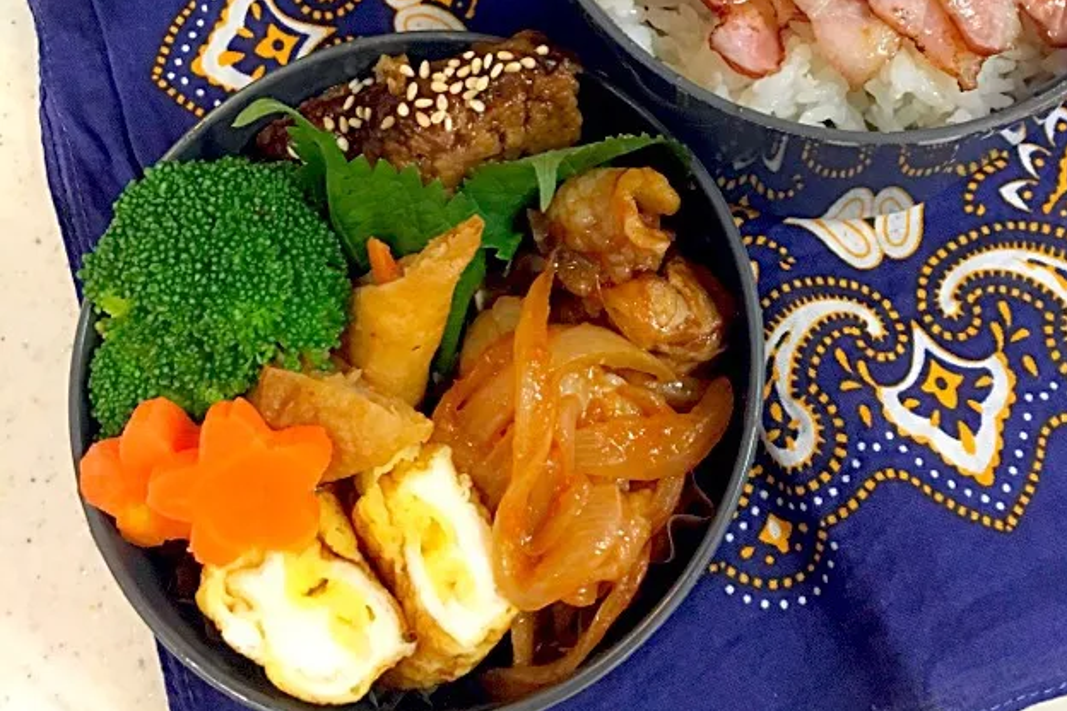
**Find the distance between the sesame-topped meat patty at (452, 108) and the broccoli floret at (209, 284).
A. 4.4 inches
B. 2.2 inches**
B.

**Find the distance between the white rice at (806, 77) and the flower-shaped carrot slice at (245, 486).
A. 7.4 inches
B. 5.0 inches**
B.

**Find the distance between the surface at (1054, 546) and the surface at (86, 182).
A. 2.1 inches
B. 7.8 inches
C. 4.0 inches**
B.

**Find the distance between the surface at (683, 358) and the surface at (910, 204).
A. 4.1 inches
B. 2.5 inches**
B.

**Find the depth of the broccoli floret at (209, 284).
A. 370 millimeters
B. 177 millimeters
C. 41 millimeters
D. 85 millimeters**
A.

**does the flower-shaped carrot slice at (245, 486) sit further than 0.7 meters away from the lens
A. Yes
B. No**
B.

